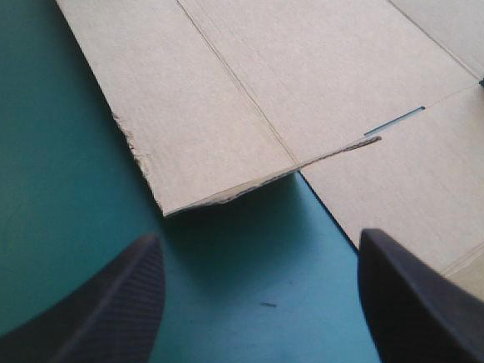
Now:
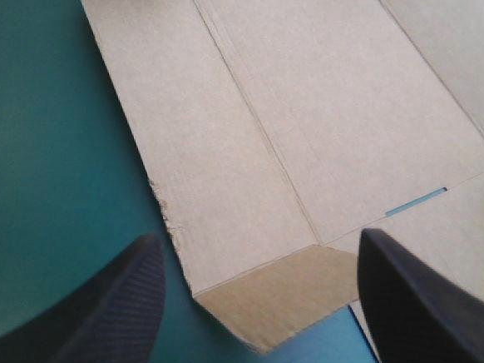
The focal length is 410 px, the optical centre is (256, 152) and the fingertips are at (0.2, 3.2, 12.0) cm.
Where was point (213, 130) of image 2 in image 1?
[179, 71]
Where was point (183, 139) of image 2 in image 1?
[147, 78]
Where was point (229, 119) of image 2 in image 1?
[195, 62]
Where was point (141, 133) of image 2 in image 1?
[103, 74]
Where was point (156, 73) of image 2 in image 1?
[118, 25]
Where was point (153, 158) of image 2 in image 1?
[116, 95]
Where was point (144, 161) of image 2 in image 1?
[107, 97]
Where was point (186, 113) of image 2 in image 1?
[150, 57]
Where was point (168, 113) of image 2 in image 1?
[131, 57]
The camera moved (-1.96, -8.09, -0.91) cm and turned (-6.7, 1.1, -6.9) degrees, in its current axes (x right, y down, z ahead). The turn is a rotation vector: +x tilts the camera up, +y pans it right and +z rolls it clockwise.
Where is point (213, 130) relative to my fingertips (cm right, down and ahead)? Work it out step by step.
Same point in image 1: (179, 71)
Lens distortion: small
With the camera's turn undone = (179, 71) rotated by (6.7, -1.1, 6.9) degrees = (182, 10)
Shift in y = 10 - 130 = -120 px
Pixels from centre = 10 - 152 = -142 px
Depth = (focal length * move down - pixels from centre * move ahead) / shift = (410 * (-8.09) - (-142) * (-0.91)) / (-120) = (-3316.9 - 129.22) / (-120) = -3446.12 / (-120) = 28.7 cm
Right of the camera = (x - centre x) * depth / focal length = (213 - 256) * 28.7 / 410 = -3.0 cm
Down from the camera = (y - centre y) * depth / focal length = (130 - 152) * 28.7 / 410 = -1.5 cm
Offset = (right, down, depth) - fingertips = (-3.0, -1.5, 28.7) - (0.2, 3.2, 12.0) = (-3.2, -4.7, 16.7) cm
Between the fingers? no
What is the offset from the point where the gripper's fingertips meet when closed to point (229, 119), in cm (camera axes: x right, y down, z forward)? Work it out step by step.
Same point in image 1: (195, 62)
Lens distortion: small
With the camera's turn undone = (195, 62) rotated by (6.7, -1.1, 6.9) degrees = (199, 2)
Shift in y = 2 - 119 = -117 px
Pixels from centre = 2 - 152 = -150 px
Depth = (focal length * move down - pixels from centre * move ahead) / shift = (410 * (-8.09) - (-150) * (-0.91)) / (-117) = (-3316.9 - 136.5) / (-117) = -3453.4 / (-117) = 29.5 cm
Right of the camera = (x - centre x) * depth / focal length = (229 - 256) * 29.5 / 410 = -1.9 cm
Down from the camera = (y - centre y) * depth / focal length = (119 - 152) * 29.5 / 410 = -2.4 cm
Offset = (right, down, depth) - fingertips = (-1.9, -2.4, 29.5) - (0.2, 3.2, 12.0) = (-2.1, -5.6, 17.5) cm
Between the fingers? no
